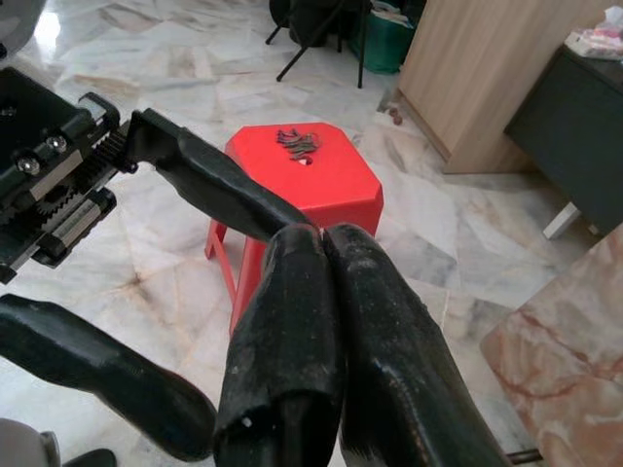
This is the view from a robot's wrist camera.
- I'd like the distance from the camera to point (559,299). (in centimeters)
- around 64.7 cm
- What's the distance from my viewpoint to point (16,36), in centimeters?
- around 11.5 cm
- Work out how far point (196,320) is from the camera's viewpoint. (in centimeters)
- around 96.6 cm
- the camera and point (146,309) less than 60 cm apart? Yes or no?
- no
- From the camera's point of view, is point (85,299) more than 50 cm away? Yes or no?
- yes
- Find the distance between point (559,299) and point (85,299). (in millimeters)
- around 1021 mm
